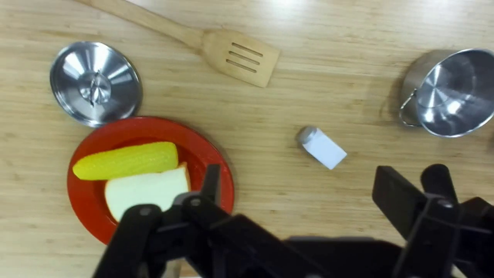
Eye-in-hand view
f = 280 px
How much is the width of the lid at (97,89) (millimeters)? Just the number.
123
Estimate the distance between the camera and the lid at (97,89). Give it in millimeters. Just the number.
407
